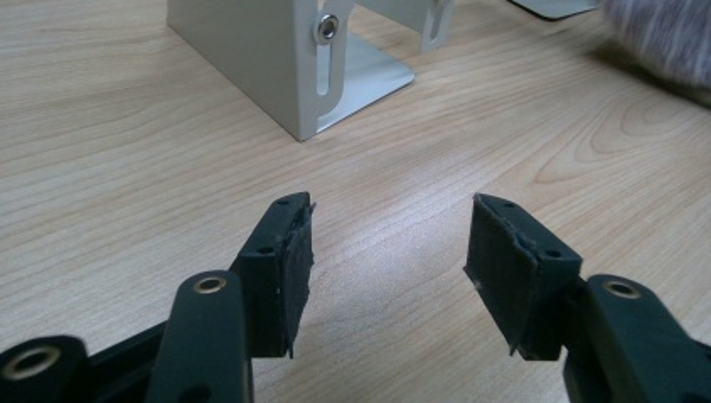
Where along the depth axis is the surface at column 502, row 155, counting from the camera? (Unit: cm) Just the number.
17.8
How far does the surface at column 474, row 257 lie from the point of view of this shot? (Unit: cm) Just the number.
9.9
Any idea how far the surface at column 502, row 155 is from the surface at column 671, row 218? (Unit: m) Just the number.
0.077
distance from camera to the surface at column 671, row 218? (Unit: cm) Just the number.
16.2
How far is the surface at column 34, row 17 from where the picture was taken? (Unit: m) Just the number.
0.215
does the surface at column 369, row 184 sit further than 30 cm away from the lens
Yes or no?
no
